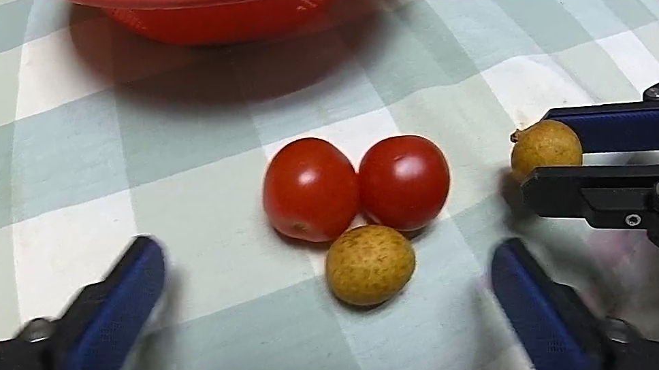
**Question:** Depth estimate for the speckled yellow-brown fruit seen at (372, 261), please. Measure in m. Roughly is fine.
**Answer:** About 0.11 meters

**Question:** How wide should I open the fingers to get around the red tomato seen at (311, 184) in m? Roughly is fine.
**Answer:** About 0.03 meters

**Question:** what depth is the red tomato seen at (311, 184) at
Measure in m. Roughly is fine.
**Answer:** About 0.12 meters

